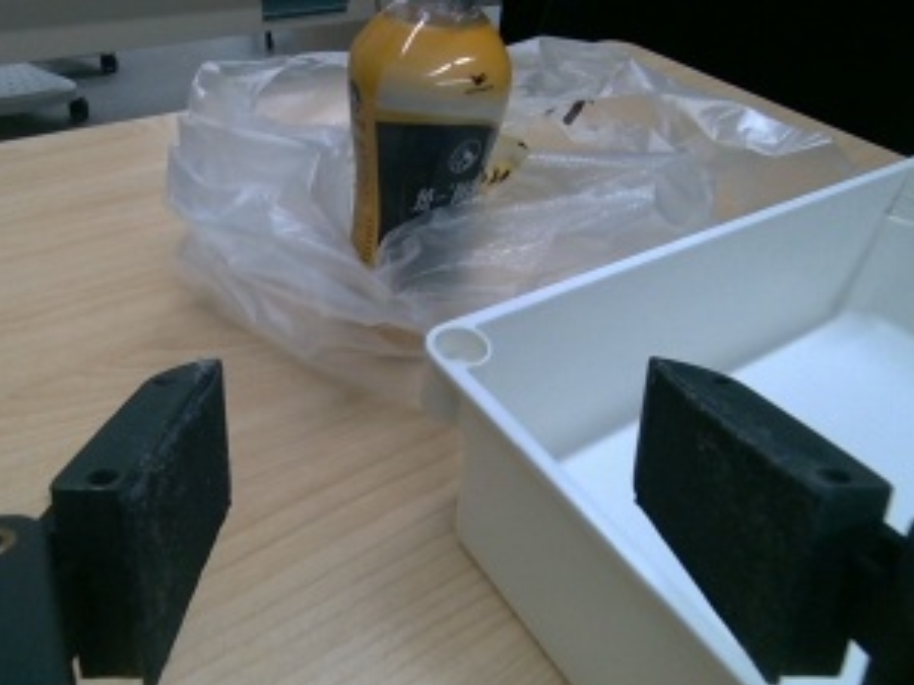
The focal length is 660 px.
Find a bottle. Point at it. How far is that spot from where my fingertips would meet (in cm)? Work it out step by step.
Where the fingertips would meet: at (422, 409), depth ≈ 11.4 cm
Bottle: at (428, 114), depth ≈ 22.2 cm
Forward = object depth - fingertip depth = 22.2 - 11.4 = 10.8 cm
Right of the fingertips ≈ 1.1 cm
Down from the fingertips ≈ -9.2 cm
Distance = √(forward² + right² + down²) = √(10.8² + 1.1² + (-9.2)²) = 14.2 cm
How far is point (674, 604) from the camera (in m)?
0.134
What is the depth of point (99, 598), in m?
0.069
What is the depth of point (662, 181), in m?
0.230
